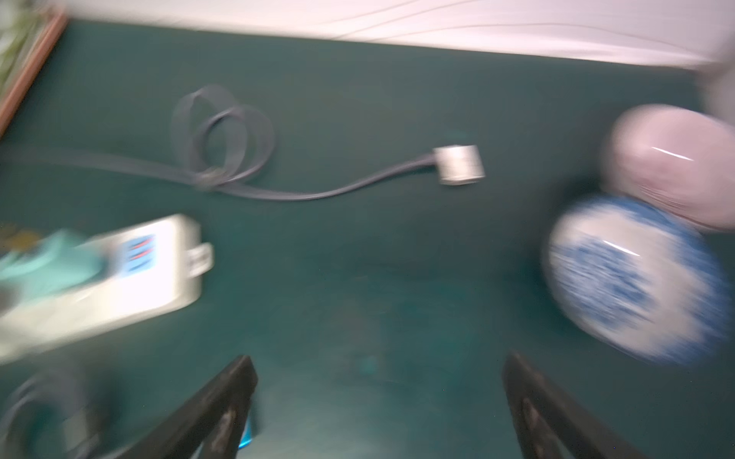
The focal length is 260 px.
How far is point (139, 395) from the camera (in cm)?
22.6
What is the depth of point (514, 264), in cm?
26.3
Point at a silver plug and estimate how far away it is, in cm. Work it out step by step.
Pixel: (459, 165)
Edges: (436, 168), (481, 161)
Size in pixels = sqrt((481 - 436)^2 + (168 - 161)^2) = 46 px
Real size: about 5.5 cm
Depth = focal length * real size / size in pixels = 260 * 5.5 / 46 = 31.1 cm
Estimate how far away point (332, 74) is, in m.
0.362
